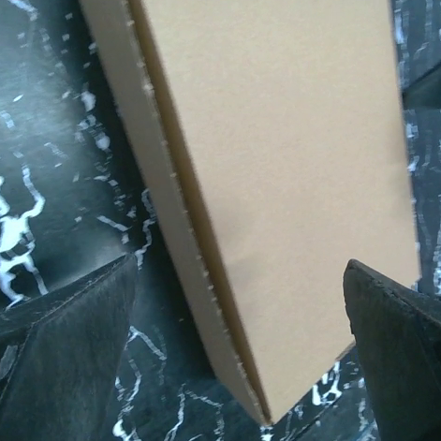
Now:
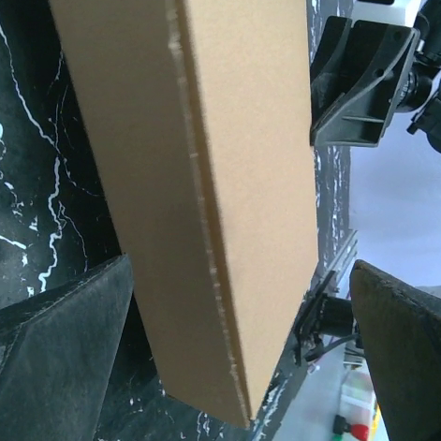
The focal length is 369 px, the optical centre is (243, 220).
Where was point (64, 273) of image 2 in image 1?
[156, 251]
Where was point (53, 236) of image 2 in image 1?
[148, 221]
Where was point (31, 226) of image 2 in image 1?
[130, 213]
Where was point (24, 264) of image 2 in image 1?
[125, 242]
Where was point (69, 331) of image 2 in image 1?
on the gripper
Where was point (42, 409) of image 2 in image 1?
on the gripper
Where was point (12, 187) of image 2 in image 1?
[116, 184]
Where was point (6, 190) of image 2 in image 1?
[111, 186]
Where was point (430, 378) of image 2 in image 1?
on the gripper
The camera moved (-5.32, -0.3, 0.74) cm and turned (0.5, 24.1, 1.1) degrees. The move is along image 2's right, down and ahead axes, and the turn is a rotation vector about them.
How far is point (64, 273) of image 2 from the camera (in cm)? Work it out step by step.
In image 1: (156, 251)
Lens distortion: small
Without the rotation = (156, 251) rotated by (-0.5, -24.1, -1.1) degrees = (-38, 265)
Parallax in x = -38 − 64 = -102 px
Pixels from centre = -38 − 243 = -281 px
Depth = (focal length × move right − pixels from centre × move ahead) / parallax = (369 × (-5.32) − (-281) × 0.74) / (-102) = (-1963.08 − (-207.94)) / (-102) = -1755.14 / (-102) = 17.2 cm
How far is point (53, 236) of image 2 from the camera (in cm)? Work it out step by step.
In image 1: (148, 221)
Lens distortion: small
Without the rotation = (148, 221) rotated by (-0.5, -24.1, -1.1) degrees = (-51, 229)
Parallax in x = -51 − 53 = -104 px
Pixels from centre = -51 − 243 = -294 px
Depth = (focal length × move right − pixels from centre × move ahead) / parallax = (369 × (-5.32) − (-294) × 0.74) / (-104) = (-1963.08 − (-217.56)) / (-104) = -1745.52 / (-104) = 16.8 cm
